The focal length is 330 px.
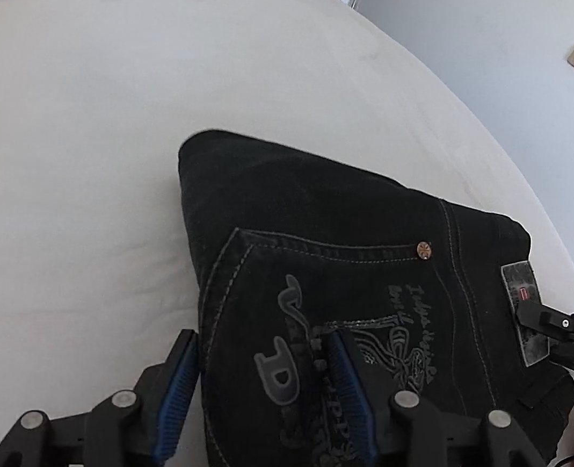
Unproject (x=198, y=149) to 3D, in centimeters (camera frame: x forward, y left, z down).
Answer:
(15.9, 4.4, -4.3)

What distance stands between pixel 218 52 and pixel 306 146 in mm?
170

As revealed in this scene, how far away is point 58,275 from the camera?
4.51 inches

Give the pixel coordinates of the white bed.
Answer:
(22, 158)

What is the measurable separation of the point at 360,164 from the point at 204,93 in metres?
0.14

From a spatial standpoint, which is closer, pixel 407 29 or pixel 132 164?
pixel 132 164

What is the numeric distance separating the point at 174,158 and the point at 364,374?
0.536 ft

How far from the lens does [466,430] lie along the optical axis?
0.06 metres

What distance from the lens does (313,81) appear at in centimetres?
32.5

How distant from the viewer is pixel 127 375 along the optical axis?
4.00 inches

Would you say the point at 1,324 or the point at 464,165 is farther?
the point at 464,165

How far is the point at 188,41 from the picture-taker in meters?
0.31

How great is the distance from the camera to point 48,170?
0.15 metres

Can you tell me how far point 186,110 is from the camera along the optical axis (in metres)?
0.23

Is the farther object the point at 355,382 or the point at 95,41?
the point at 95,41

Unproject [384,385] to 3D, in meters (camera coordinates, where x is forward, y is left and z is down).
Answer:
(0.080, -0.027, 0.041)

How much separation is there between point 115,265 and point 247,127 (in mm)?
148

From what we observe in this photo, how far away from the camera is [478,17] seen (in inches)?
49.26
